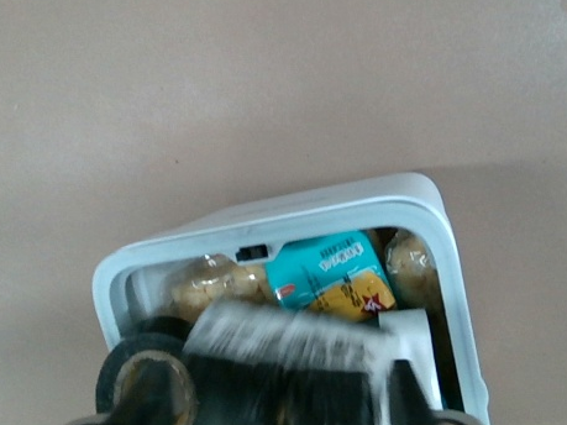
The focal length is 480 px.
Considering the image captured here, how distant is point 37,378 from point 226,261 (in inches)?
9.98

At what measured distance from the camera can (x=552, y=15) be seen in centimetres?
23.5

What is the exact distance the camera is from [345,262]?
199 millimetres

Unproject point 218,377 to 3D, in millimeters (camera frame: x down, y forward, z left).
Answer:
(63, 185, 25)

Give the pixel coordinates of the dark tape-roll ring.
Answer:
[111, 370]

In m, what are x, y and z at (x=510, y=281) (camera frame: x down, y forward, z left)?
(0.039, 0.268, -0.131)

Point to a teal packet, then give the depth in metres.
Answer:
(326,277), 0.200 metres

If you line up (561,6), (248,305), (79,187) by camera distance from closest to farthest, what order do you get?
(248,305) < (561,6) < (79,187)

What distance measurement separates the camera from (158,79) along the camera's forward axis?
0.31 meters

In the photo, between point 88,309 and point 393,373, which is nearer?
point 393,373

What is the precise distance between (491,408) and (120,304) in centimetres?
22.7

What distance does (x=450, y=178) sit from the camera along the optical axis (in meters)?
0.27

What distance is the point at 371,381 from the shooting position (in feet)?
0.56

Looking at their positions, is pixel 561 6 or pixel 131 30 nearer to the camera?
pixel 561 6

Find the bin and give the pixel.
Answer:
(284, 208)

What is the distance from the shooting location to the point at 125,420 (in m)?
0.12

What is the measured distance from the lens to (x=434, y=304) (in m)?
0.19

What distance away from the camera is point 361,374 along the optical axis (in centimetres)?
17.1

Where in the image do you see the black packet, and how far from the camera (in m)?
(297,388), 0.177 m

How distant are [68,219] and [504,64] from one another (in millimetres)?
300

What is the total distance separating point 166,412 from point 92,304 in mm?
227
